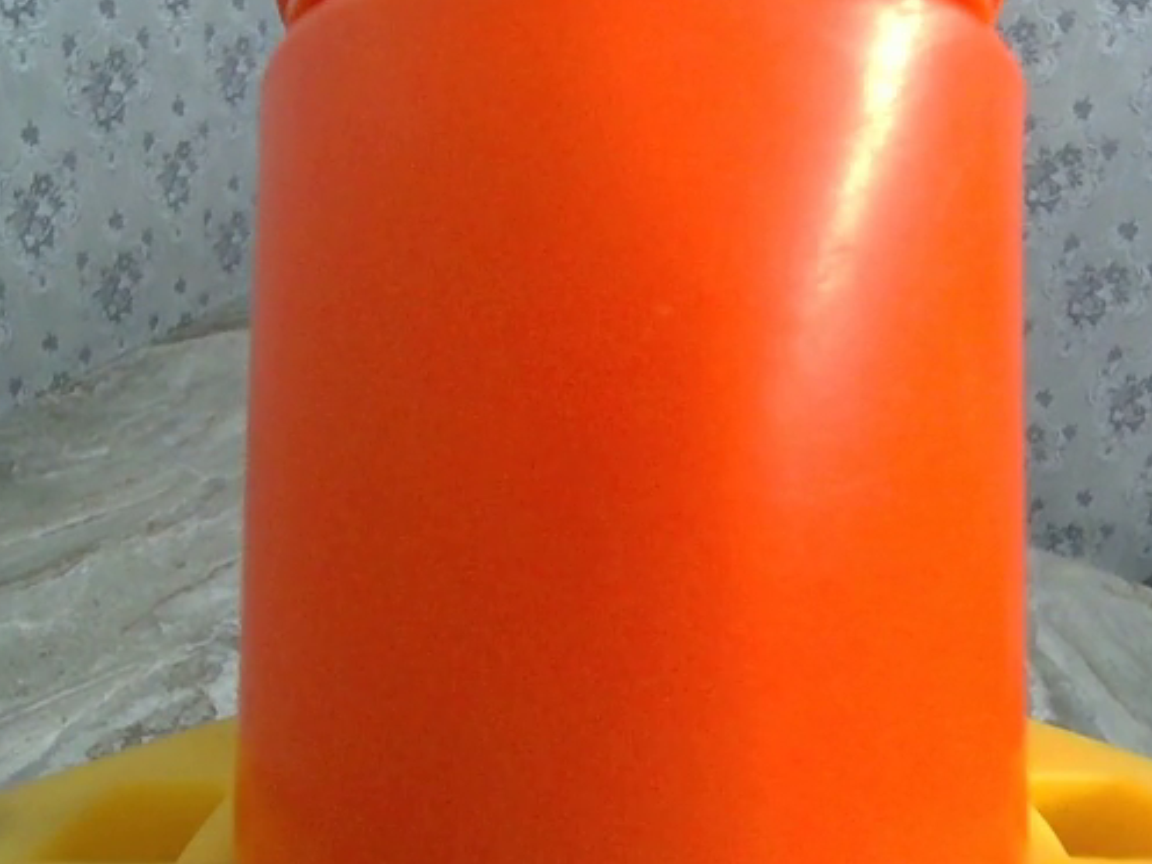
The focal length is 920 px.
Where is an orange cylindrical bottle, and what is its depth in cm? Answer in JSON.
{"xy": [632, 581], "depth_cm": 4.6}
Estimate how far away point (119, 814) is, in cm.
6.7
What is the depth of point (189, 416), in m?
0.550
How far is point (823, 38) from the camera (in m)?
0.048
